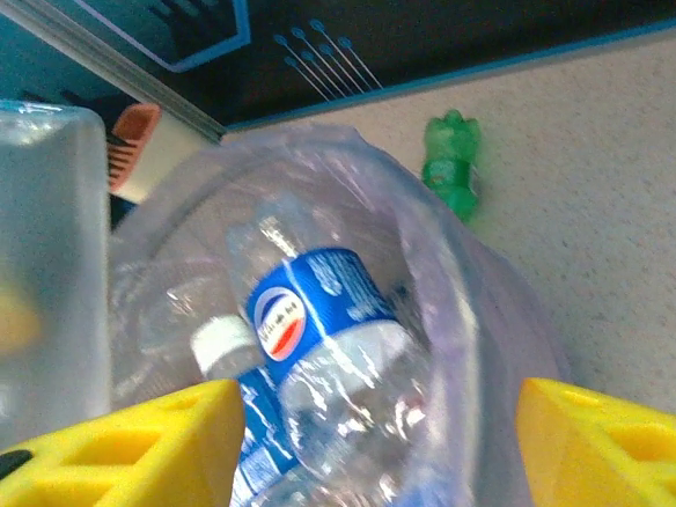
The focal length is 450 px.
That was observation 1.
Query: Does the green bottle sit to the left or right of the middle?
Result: Right.
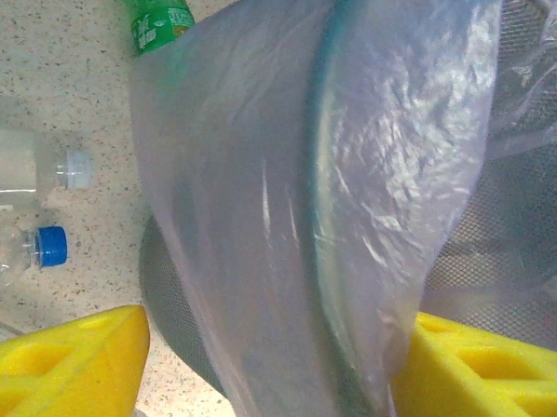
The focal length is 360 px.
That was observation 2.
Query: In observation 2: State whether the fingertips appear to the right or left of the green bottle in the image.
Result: Right.
